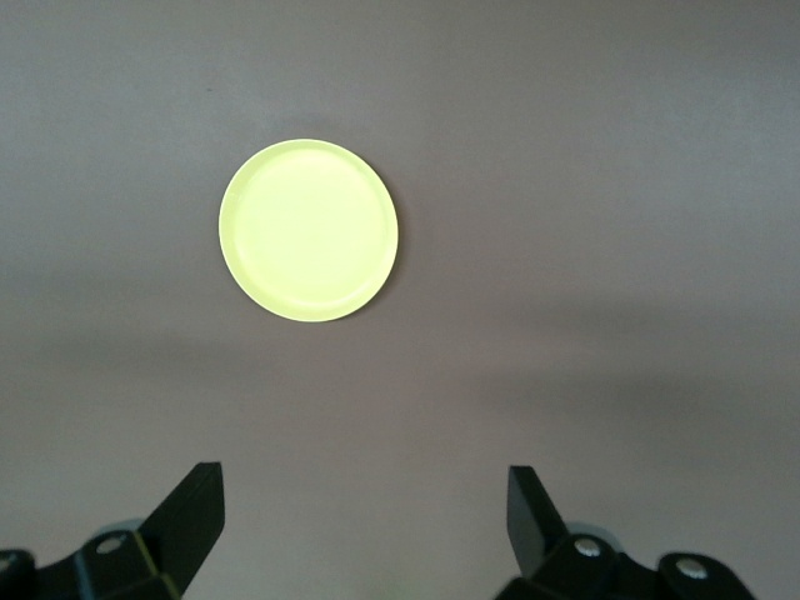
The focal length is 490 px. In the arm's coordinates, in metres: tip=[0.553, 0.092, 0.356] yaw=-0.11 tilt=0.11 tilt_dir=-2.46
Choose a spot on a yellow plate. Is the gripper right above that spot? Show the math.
Yellow plate: at (306, 213)
Spot straight below the gripper: (415, 293)
Offset right in the image ≈ -0.112 m
Offset up in the image ≈ 0.085 m
Image right, in the arm's axes = (cos(yaw), sin(yaw)) = (cos(-0.11), sin(-0.11)) = (0.994, -0.110)
Image up, in the arm's axes = (-sin(yaw), cos(yaw)) = (0.110, 0.994)
Move = offset right * image right + offset up * image up = -0.112 * (0.994, -0.110) + 0.085 * (0.110, 0.994) = (-0.102, 0.097) m
Target = tip + move = (0.553, 0.092) + (-0.102, 0.097) = (0.451, 0.189) m
Length of the move = sqrt((-0.102)^2 + 0.097^2) = 0.141 m
Lined up (within 0.02 m)? 0.141 >= 0.02, so no
